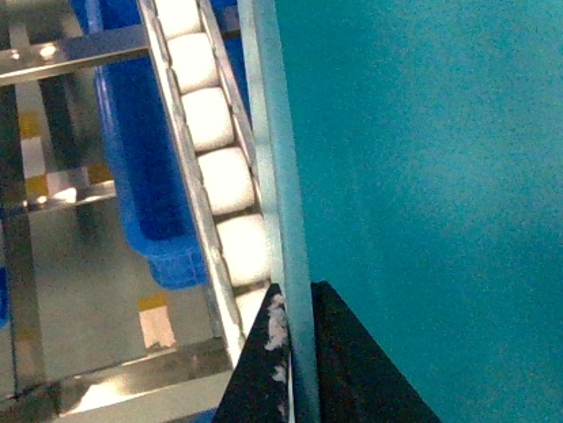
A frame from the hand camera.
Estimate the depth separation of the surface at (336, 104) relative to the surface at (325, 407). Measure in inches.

Around 4 inches.

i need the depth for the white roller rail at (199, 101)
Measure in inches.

Around 11 inches.

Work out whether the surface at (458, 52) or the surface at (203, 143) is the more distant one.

The surface at (203, 143).

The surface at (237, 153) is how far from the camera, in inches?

Around 10 inches.

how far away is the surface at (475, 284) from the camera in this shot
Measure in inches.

Around 7 inches.

